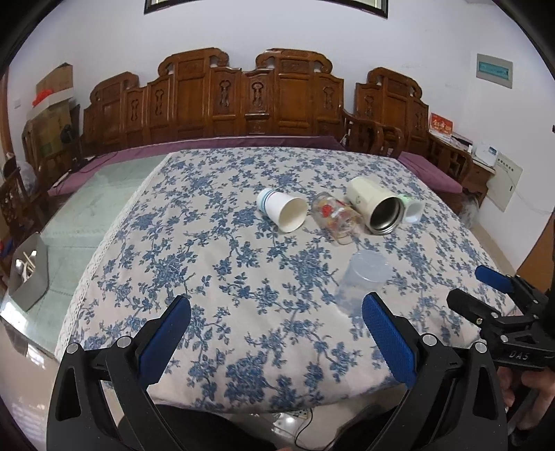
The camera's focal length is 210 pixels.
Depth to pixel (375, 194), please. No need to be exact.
Approx. 389 millimeters.
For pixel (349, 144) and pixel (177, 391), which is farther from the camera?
Pixel (349, 144).
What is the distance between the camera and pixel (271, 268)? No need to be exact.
Approx. 339 millimeters.
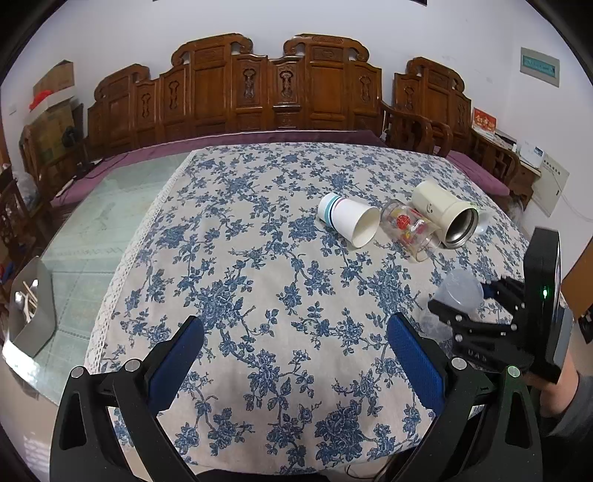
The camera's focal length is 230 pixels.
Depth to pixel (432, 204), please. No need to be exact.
Approx. 366 millimeters.
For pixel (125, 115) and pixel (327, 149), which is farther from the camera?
Pixel (125, 115).
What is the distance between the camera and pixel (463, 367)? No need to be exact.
Approx. 61 millimeters.
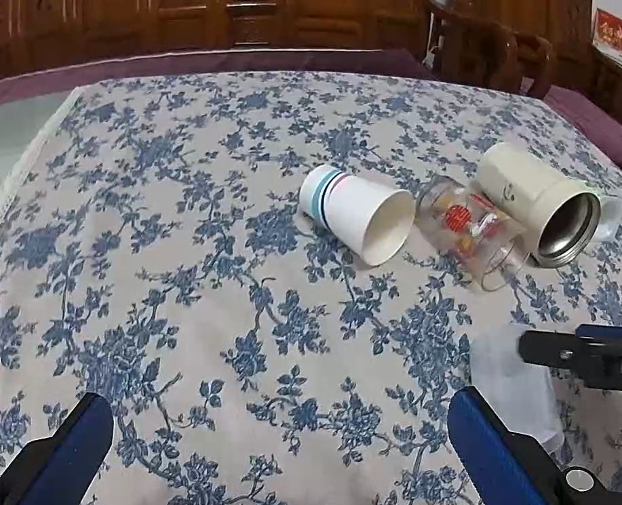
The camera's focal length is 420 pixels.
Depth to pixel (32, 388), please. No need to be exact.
Approx. 235 millimeters.
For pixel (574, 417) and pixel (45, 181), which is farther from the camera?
Pixel (45, 181).
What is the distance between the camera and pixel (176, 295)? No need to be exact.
Approx. 314 millimeters.
